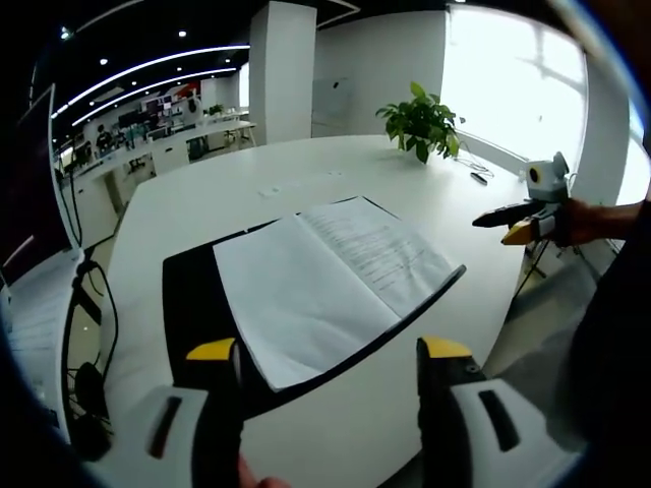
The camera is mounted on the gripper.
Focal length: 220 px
nearer of the spot at 254,304 and the spot at 230,77:
the spot at 254,304
sensor-to-spot at 354,88 distance:
253.8 cm
excess range of the spot at 194,199 relative to the spot at 348,306:
24.8 cm
depth reading for the spot at 412,417:
16.2 cm
camera range to the spot at 451,250:
39.0 cm
est. distance the spot at 230,77 to the spot at 194,199:
741.4 cm
3D distance between the spot at 451,250 and the spot at 412,417:
32.9 cm
estimated 3D distance, the spot at 354,88 to the spot at 254,304:
331.3 cm
